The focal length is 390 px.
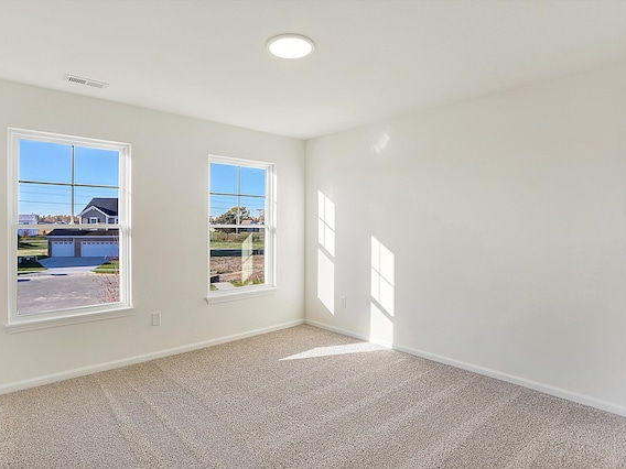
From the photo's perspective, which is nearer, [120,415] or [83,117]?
[120,415]

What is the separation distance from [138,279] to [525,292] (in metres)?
3.42

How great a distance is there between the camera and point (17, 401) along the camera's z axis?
2814 millimetres

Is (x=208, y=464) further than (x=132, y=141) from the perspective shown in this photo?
No

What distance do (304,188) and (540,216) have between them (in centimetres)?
280

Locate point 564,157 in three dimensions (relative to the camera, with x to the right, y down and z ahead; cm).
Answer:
(190, -58, 298)

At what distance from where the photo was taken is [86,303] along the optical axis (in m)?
3.46

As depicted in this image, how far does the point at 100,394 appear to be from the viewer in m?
2.95

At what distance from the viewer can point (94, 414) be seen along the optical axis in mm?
2648

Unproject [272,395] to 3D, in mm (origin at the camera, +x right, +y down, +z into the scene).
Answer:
(-314, 1250, 2991)

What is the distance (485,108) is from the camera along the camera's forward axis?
11.1 feet

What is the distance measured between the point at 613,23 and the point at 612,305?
6.00 ft

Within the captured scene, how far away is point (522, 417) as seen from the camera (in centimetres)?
268

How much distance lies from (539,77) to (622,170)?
89cm

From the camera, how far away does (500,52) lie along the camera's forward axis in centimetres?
256

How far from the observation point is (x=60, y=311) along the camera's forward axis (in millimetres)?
3289

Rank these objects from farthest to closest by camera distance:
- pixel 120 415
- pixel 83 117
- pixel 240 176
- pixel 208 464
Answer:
pixel 240 176
pixel 83 117
pixel 120 415
pixel 208 464

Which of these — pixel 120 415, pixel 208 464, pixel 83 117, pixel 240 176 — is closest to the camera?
pixel 208 464

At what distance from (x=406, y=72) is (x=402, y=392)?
2.44 m

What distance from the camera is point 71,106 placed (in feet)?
10.6

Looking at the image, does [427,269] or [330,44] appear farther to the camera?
[427,269]

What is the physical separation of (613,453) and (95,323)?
3879 mm

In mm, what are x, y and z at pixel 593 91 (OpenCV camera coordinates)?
(2023, -1031, 2851)
